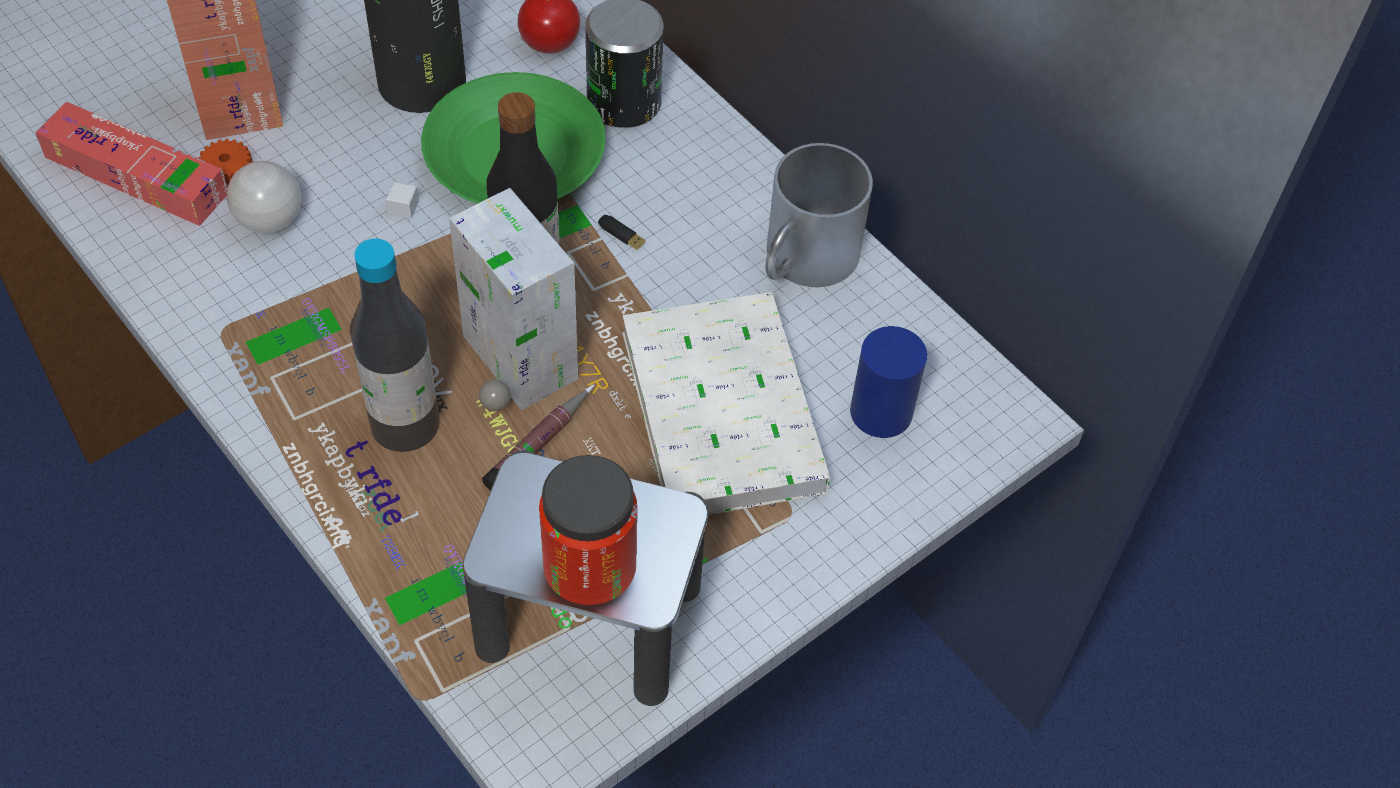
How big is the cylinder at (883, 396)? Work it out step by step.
True size: about 10.1 cm
Edge pixels: (874, 436), (900, 327)
Size in the image = sqrt((900 - 874)^2 + (436 - 327)^2) = 112 px
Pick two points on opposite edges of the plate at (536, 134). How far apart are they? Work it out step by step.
True size: about 17.6 cm
Edge pixels: (421, 141), (604, 131)
Size in the image = sqrt((604 - 421)^2 + (141 - 131)^2) = 183 px
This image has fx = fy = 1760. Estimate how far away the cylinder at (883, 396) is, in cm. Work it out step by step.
Depth = focal length * true size / size in the image = 1760 * 10.1 / 112 = 158.7 cm
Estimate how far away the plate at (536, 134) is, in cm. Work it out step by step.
Depth = focal length * true size / size in the image = 1760 * 17.6 / 183 = 169.3 cm
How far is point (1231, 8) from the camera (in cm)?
136.3
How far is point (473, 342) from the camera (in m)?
1.559
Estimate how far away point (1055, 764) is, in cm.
226.9
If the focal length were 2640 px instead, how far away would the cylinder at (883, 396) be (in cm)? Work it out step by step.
Depth = focal length * true size / size in the image = 2640 * 10.1 / 112 = 238.1 cm
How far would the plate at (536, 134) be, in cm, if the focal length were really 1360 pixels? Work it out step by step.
Depth = focal length * true size / size in the image = 1360 * 17.6 / 183 = 130.8 cm
